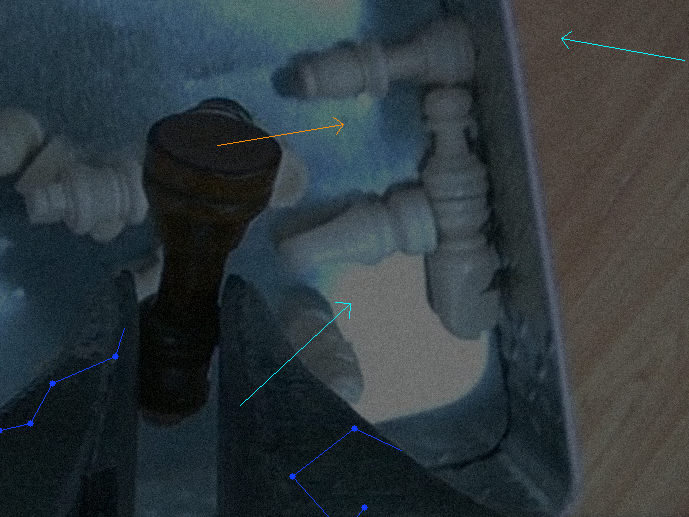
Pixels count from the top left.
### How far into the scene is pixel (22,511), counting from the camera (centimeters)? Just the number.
6.9

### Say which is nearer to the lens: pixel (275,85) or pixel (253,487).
pixel (253,487)

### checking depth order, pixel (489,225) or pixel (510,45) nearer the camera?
pixel (510,45)

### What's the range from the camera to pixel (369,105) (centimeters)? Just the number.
26.7

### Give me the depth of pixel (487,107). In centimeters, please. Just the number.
25.0

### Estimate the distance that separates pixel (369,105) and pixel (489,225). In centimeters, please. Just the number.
4.4

